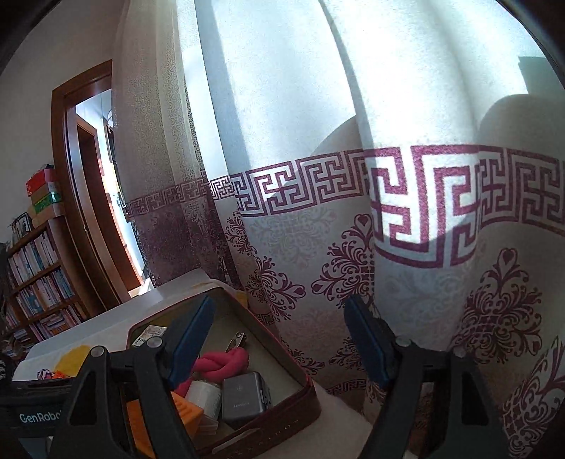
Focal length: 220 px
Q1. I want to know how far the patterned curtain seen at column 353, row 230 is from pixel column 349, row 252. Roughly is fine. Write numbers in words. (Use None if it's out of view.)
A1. Three centimetres.

